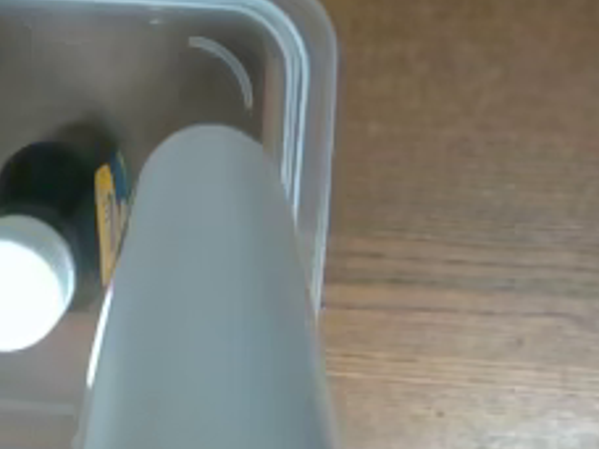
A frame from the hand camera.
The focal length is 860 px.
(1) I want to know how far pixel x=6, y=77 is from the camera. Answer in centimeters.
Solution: 29.8 cm
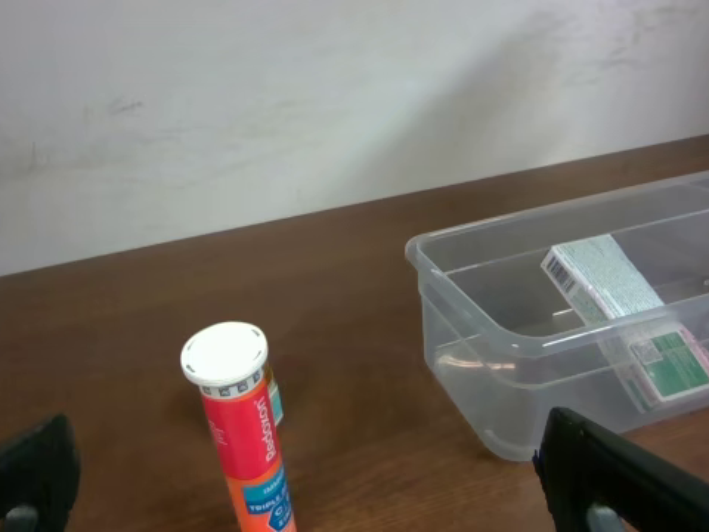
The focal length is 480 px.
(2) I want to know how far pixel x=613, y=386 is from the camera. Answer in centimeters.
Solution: 27.8 cm
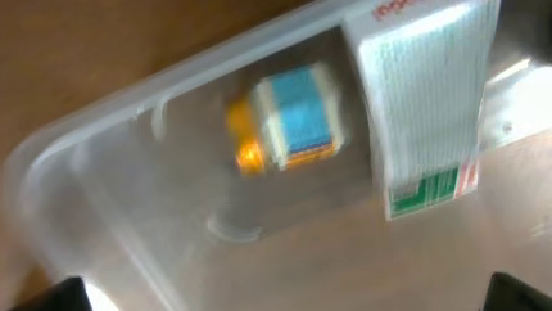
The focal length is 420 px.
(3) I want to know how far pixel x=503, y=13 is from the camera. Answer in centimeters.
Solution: 20.8 cm
